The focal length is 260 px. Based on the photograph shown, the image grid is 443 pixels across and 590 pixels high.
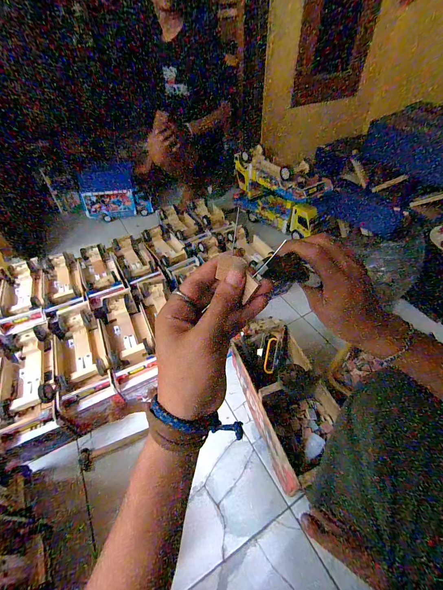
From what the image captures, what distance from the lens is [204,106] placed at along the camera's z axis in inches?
46.13

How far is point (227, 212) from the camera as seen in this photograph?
1.39 metres

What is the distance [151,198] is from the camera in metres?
1.35

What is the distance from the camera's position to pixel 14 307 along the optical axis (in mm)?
861

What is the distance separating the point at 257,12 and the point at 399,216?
923 mm

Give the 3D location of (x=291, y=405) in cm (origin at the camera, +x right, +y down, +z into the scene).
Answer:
(16.8, 26.6, 62.1)

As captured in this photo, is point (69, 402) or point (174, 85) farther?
point (174, 85)

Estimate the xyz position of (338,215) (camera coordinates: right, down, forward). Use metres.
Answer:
(0.501, -0.340, 1.107)

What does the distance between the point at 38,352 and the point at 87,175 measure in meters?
0.88

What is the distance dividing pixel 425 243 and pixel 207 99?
1.07 m

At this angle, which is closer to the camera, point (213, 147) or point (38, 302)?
point (38, 302)

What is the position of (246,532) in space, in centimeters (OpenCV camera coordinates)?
(5.5, 51.0, 55.4)

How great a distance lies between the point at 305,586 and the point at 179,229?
1118 mm

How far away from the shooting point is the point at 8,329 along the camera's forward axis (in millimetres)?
798

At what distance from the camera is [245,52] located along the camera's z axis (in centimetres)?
104.1

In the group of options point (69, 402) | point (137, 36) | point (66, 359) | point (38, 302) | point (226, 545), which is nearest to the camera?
point (226, 545)

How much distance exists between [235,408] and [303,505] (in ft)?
0.85

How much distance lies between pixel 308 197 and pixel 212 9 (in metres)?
0.78

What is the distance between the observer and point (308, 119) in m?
1.14

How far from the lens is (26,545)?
46.4 centimetres

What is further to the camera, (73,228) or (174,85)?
(73,228)

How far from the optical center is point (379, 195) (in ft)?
3.21

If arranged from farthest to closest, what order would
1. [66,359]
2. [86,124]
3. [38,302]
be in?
[86,124], [38,302], [66,359]
